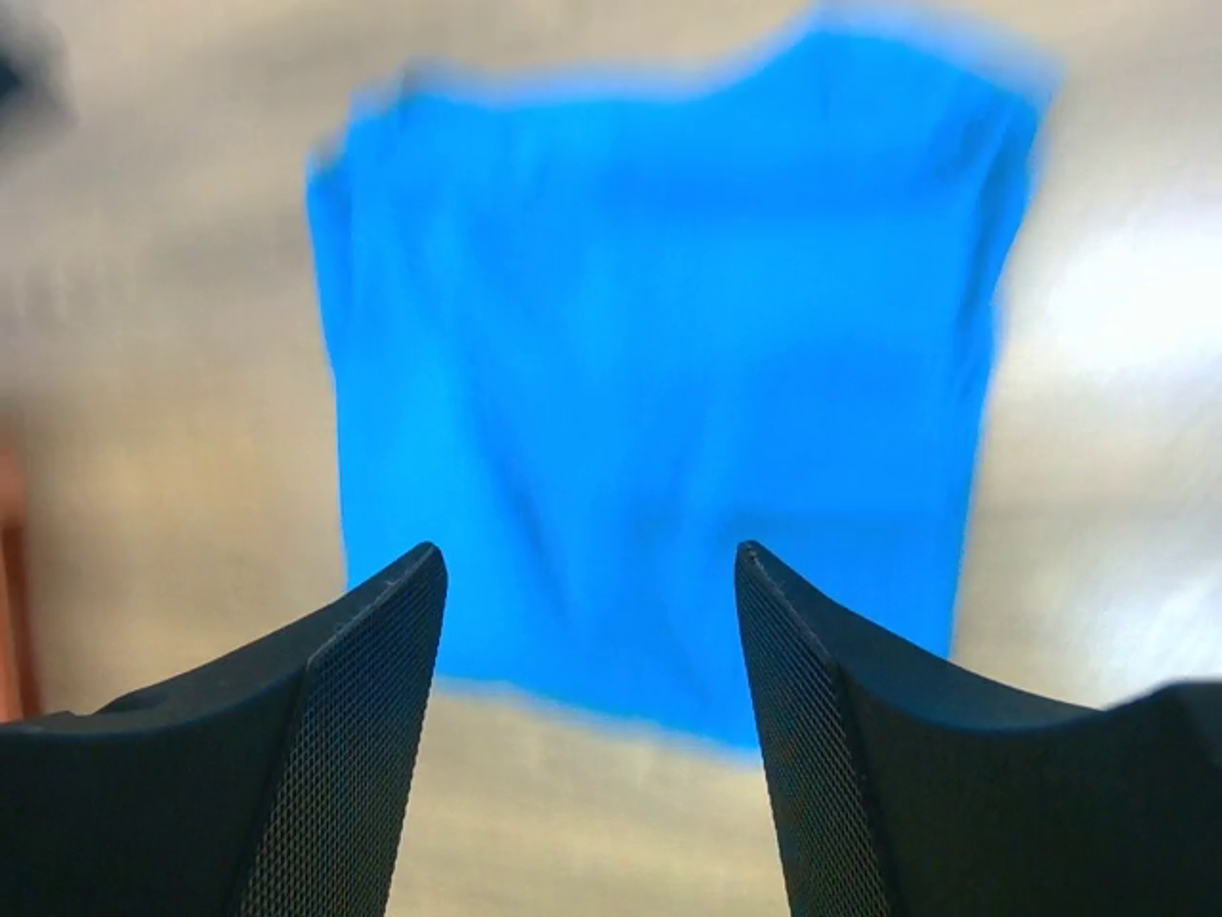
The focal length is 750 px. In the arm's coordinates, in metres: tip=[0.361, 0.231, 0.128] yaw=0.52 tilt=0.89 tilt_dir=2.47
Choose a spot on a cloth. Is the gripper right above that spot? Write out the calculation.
Cloth: at (652, 323)
Going straight down, the gripper lands at: (724, 505)
Error right in the image ≈ -0.023 m
Error up in the image ≈ 0.058 m
Image right, in the arm's axes = (cos(yaw), sin(yaw)) = (cos(0.52), sin(0.52)) = (0.868, 0.497)
Image up, in the arm's axes = (-sin(yaw), cos(yaw)) = (-0.497, 0.868)
Move = error right · image right + error up · image up = -0.023 · (0.868, 0.497) + 0.058 · (-0.497, 0.868) = (-0.049, 0.039) m
Goal = tip + move = (0.361, 0.231) + (-0.049, 0.039) = (0.312, 0.270) m
Length of the move = √((-0.049)² + 0.039²) = 0.063 m
Lined up (within 0.02 m)? 0.063 ≥ 0.02, so no
